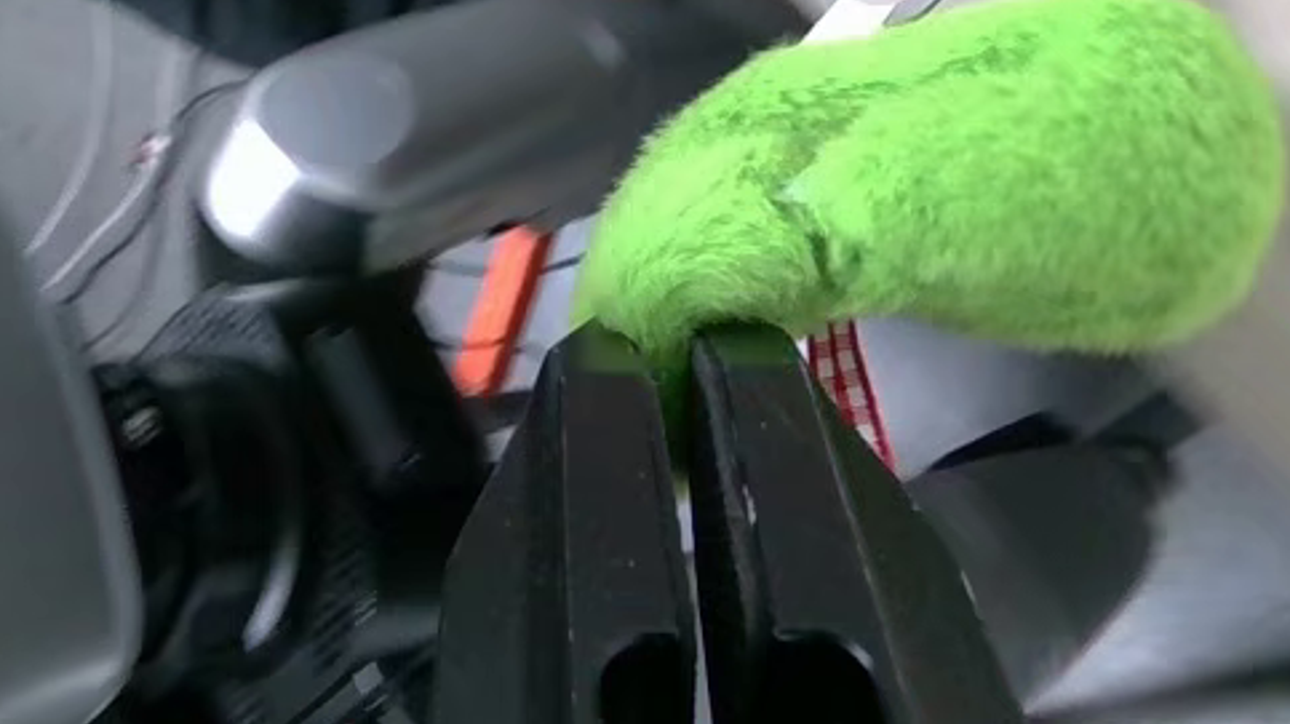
(1) Does a 4 cm opening suffice to grasp the fluffy green zipper tag across its width? Answer yes or no.
Solution: Yes
(2) Guess the length of the fluffy green zipper tag. In centimetres, please.
Solution: 5.4
(3) Depth to the fluffy green zipper tag, please. In centimetres, please.
Solution: 8.0
